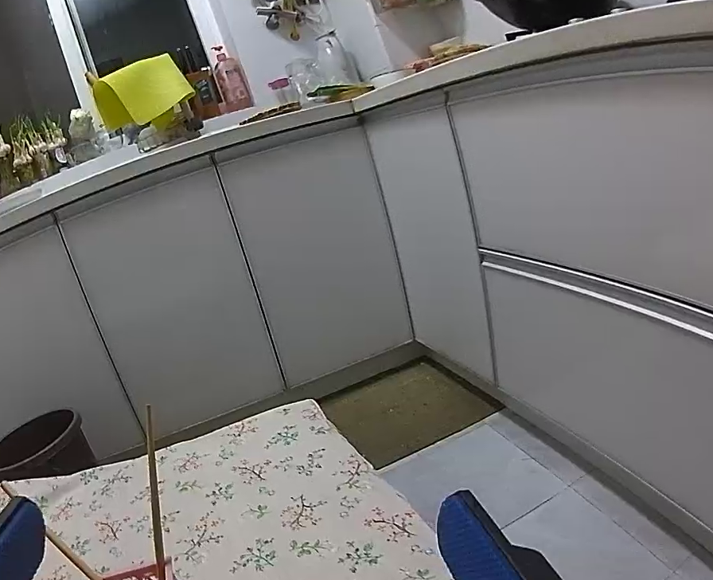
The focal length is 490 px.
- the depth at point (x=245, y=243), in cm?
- 115 cm
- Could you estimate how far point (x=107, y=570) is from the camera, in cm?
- 42 cm
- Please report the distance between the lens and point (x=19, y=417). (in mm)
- 974 mm
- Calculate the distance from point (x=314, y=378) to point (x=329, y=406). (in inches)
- 3 in
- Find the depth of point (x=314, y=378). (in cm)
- 130 cm
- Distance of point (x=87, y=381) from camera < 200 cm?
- Yep
